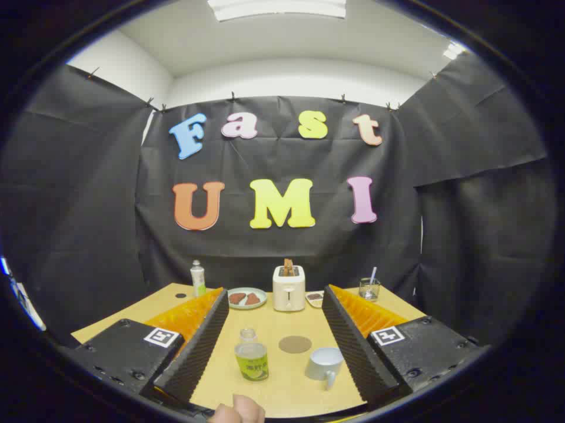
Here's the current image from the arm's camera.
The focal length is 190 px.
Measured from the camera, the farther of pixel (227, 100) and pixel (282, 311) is pixel (227, 100).
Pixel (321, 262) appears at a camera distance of 948 millimetres.
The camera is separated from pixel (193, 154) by 1012 millimetres.
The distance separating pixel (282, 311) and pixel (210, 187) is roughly 789 millimetres.
